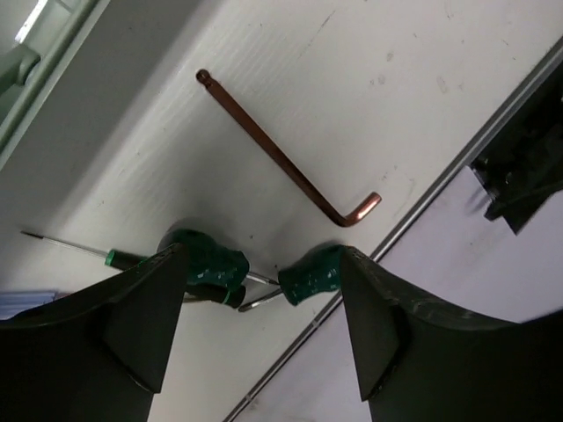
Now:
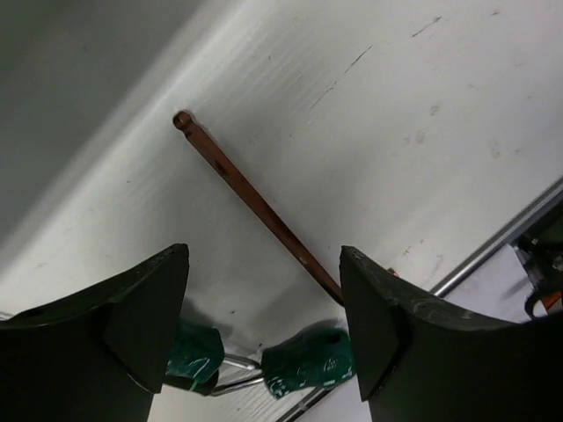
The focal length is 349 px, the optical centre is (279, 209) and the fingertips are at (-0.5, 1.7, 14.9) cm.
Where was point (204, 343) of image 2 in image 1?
[233, 258]
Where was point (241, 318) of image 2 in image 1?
[259, 241]
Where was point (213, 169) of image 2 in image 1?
[228, 114]
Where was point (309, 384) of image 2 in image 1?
[319, 290]
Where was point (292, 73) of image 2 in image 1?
[279, 35]
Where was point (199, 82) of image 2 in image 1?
[212, 46]
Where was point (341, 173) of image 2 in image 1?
[325, 113]
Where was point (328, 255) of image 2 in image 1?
[323, 181]
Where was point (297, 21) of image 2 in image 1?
out of view
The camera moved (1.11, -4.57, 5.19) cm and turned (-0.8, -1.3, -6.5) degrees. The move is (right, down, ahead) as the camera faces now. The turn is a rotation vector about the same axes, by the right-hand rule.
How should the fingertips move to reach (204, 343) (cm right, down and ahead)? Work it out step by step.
Match in image 1: (233, 258)
Lens distortion: small
With the camera's turn undone = (233, 258) rotated by (0.8, 1.3, 6.5) degrees = (236, 248)
Disparity in y = 248 - 343 = -95 px
Pixels from centre = 248 - 209 = 39 px
Depth = (focal length * move down - pixels from centre * move ahead) / disparity = (349 * (-4.57) - 39 * 5.19) / (-95) = (-1594.93 - 202.41) / (-95) = -1797.34 / (-95) = 18.9 cm
Right of the camera = (x - centre x) * depth / focal length = (204 - 279) * 18.9 / 349 = -4.1 cm
Down from the camera = (y - centre y) * depth / focal length = (343 - 209) * 18.9 / 349 = 7.3 cm
Offset = (right, down, depth) - fingertips = (-4.1, 7.3, 18.9) - (-0.5, 1.7, 14.9) = (-3.6, 5.6, 4.0) cm
If I closed now, would that point be between the fingertips? no
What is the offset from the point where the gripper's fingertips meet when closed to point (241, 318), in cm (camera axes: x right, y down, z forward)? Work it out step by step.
Match in image 1: (259, 241)
Lens distortion: small
With the camera's turn undone = (259, 241) rotated by (0.8, 1.3, 6.5) degrees = (264, 234)
Disparity in y = 234 - 318 = -84 px
Pixels from centre = 234 - 209 = 25 px
Depth = (focal length * move down - pixels from centre * move ahead) / disparity = (349 * (-4.57) - 25 * 5.19) / (-84) = (-1594.93 - 129.75) / (-84) = -1724.68 / (-84) = 20.5 cm
Right of the camera = (x - centre x) * depth / focal length = (241 - 279) * 20.5 / 349 = -2.2 cm
Down from the camera = (y - centre y) * depth / focal length = (318 - 209) * 20.5 / 349 = 6.4 cm
Offset = (right, down, depth) - fingertips = (-2.2, 6.4, 20.5) - (-0.5, 1.7, 14.9) = (-1.7, 4.7, 5.6) cm
If I closed now, would that point be between the fingertips? no
